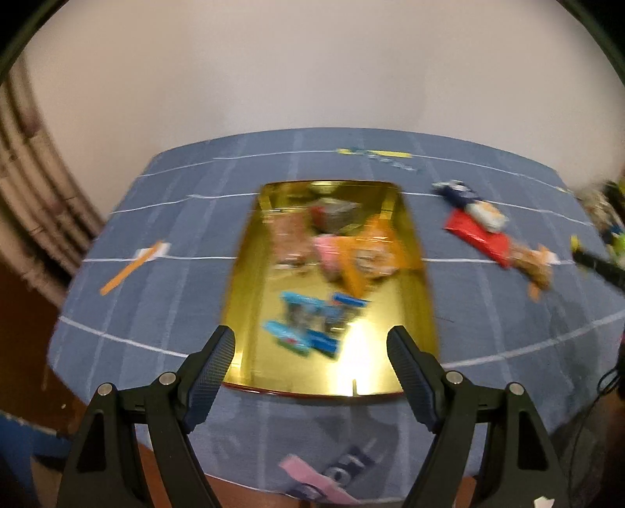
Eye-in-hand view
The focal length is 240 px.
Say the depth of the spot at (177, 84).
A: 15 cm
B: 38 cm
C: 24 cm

B: 38 cm

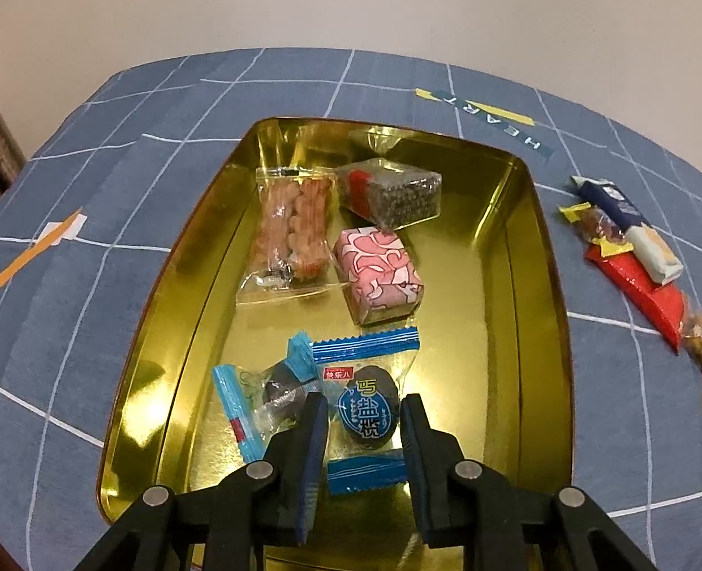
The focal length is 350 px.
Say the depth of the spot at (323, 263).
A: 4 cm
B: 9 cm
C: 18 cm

C: 18 cm

